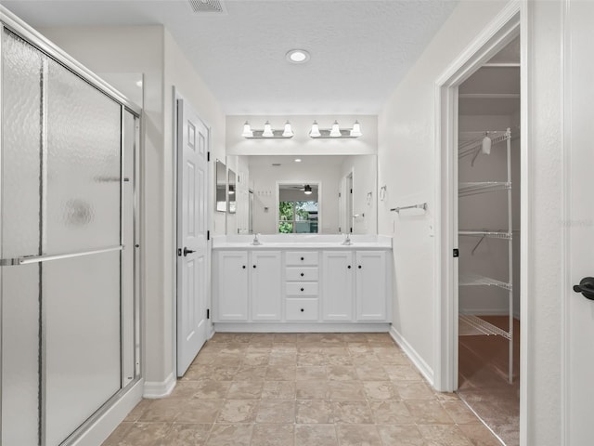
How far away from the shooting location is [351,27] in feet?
6.99

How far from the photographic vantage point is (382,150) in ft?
11.6

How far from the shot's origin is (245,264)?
3281 millimetres

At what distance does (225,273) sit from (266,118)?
1804mm

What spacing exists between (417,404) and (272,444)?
0.93 metres

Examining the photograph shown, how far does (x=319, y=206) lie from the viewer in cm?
375

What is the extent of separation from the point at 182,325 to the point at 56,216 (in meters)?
1.20

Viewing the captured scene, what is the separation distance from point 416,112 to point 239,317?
2415 millimetres

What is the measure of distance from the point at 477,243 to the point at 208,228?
3004 mm

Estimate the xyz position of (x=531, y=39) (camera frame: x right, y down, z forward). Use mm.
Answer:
(918, -718, 1308)

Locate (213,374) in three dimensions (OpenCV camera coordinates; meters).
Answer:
(-0.61, 1.10, 2.43)

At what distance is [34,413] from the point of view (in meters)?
1.31

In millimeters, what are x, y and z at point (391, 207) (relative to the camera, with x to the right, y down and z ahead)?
(916, -149, 3246)

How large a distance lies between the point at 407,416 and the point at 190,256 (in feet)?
5.87

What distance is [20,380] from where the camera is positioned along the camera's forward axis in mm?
1255

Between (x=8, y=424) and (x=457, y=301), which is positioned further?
(x=457, y=301)

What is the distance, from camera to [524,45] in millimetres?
1333

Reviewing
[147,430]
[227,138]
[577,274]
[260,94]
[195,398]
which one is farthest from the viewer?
[227,138]

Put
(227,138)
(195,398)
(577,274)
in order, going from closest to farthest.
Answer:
(577,274)
(195,398)
(227,138)

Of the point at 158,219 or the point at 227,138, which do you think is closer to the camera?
the point at 158,219

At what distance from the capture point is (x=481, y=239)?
387cm

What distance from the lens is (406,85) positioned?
2.77 meters
